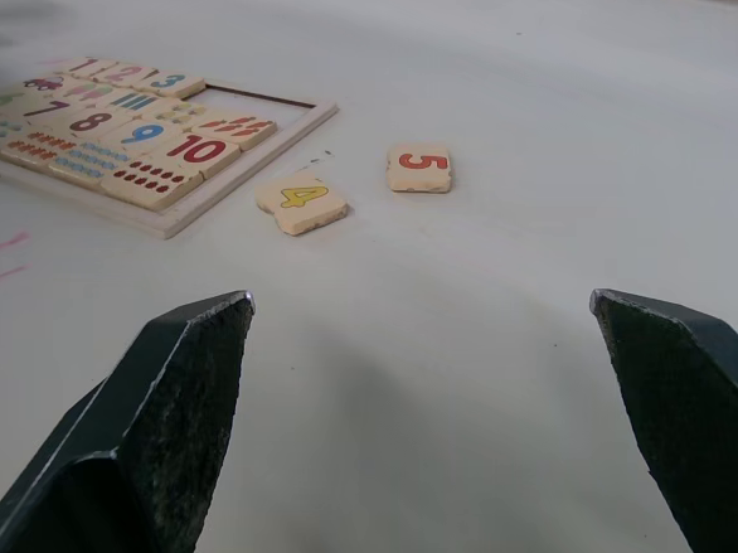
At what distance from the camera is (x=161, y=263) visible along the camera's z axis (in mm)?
177

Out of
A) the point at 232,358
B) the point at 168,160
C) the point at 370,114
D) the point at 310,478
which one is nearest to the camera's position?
the point at 232,358

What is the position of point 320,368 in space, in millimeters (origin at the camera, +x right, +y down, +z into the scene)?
(-14, 26, 141)

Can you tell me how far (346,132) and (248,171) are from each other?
2.27 inches

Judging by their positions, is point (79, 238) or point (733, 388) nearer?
point (733, 388)

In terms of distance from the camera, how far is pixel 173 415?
6.6 centimetres

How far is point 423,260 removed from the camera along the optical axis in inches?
6.91

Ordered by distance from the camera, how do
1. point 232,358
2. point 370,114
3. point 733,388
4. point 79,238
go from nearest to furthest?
point 733,388
point 232,358
point 79,238
point 370,114

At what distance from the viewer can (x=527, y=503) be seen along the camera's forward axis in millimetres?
109

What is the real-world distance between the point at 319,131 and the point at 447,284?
12.5 centimetres

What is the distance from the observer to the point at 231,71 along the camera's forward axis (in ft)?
1.02

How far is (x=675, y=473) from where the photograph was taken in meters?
0.07

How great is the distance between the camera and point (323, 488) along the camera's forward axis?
0.374ft

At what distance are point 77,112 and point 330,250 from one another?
187 mm

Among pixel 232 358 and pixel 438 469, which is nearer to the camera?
pixel 232 358

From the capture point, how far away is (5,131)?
0.25m

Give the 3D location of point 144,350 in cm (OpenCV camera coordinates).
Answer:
(-3.2, 1.0, 6.8)

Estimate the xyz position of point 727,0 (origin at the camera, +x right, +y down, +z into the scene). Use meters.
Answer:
(0.302, -0.232, 0.401)

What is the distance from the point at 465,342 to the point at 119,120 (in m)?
0.22

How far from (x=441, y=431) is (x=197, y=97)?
24.6cm

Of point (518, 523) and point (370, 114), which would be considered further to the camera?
point (370, 114)

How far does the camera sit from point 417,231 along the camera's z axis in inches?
7.41
